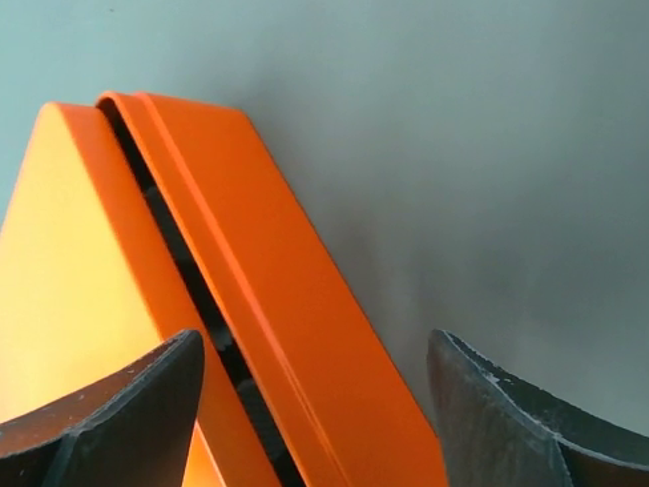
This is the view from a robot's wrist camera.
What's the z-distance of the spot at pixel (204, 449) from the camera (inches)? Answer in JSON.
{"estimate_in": 5.5}
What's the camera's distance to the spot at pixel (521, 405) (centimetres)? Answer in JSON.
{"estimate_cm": 9.0}
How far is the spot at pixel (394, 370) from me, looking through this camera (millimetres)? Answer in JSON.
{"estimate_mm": 185}
